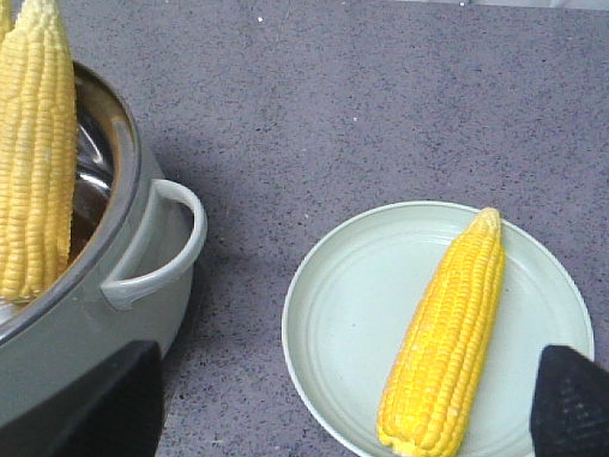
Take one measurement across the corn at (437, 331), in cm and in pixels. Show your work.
True size ≈ 4.7 cm
Opposite edges: (410, 324), (487, 345)
Size in the image = √((487 − 410)² + (345 − 324)²) = 80 px
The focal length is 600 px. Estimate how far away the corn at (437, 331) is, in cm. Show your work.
Depth = focal length × true size ÷ size in the image = 600 × 4.7 ÷ 80 = 35.2 cm
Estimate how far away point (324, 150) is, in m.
0.511
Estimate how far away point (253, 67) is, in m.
0.581
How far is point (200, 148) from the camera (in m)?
0.514
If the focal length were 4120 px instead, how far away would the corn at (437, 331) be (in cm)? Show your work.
Depth = focal length × true size ÷ size in the image = 4120 × 4.7 ÷ 80 = 242.1 cm
